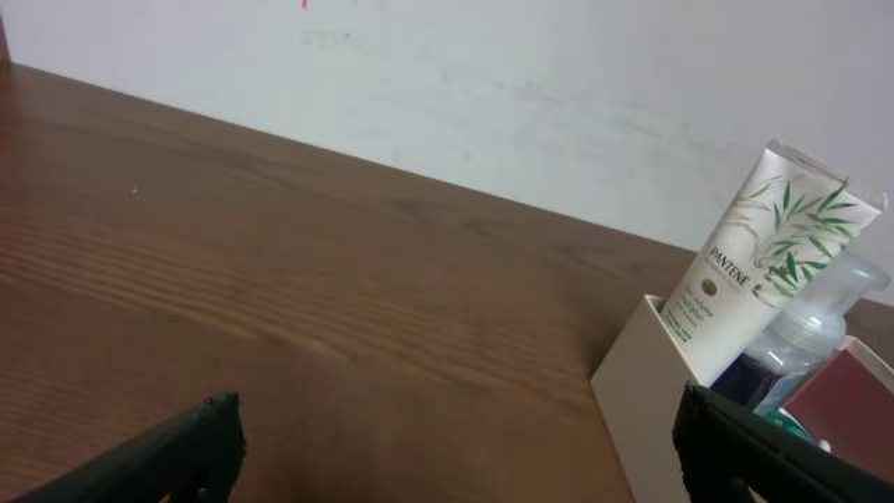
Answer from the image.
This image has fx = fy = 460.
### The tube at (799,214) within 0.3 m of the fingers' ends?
Yep

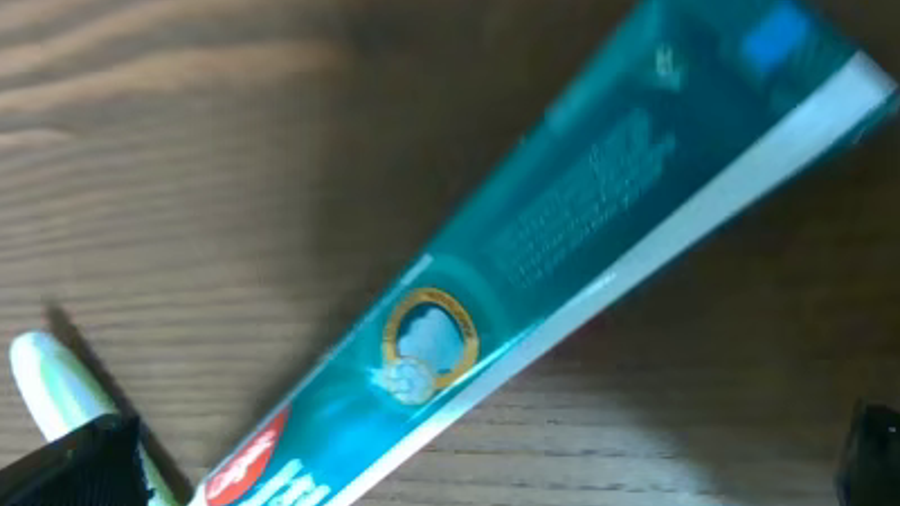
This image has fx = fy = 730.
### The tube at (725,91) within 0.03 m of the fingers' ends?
Nope

